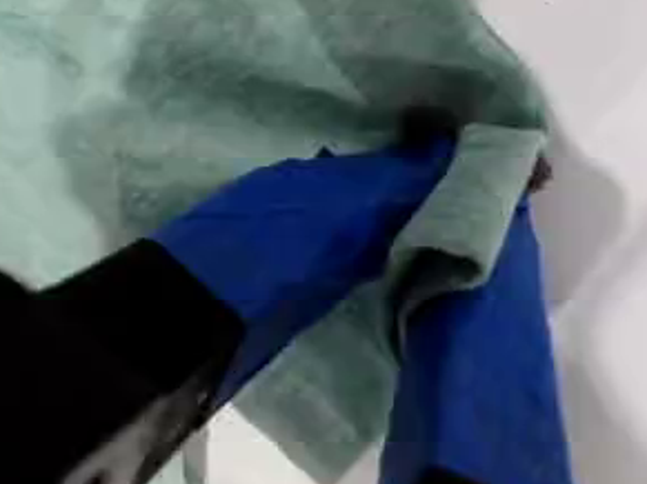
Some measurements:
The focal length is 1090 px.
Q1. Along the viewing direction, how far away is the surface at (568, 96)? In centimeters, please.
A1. Roughly 16.8 cm.

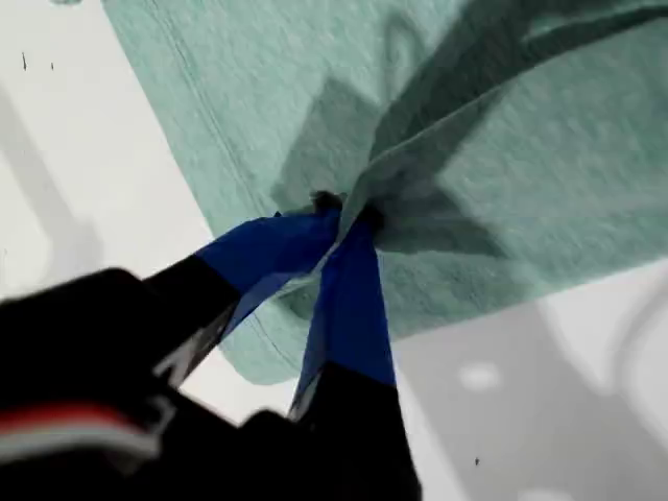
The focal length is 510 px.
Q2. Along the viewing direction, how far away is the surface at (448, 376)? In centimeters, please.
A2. Roughly 15.3 cm.

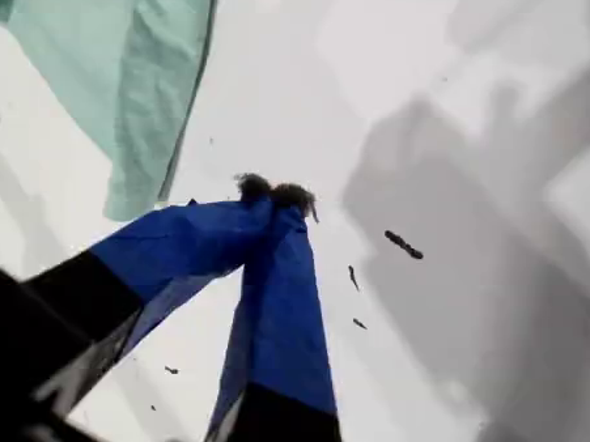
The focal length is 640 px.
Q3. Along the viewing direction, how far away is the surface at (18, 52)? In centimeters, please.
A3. Roughly 40.6 cm.

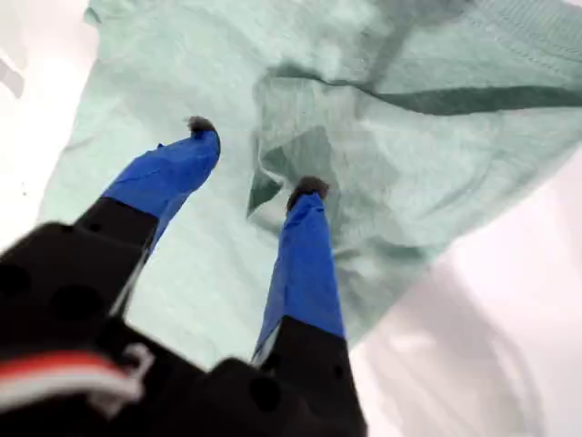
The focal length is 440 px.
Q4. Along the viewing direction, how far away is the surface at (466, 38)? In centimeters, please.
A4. Roughly 19.1 cm.

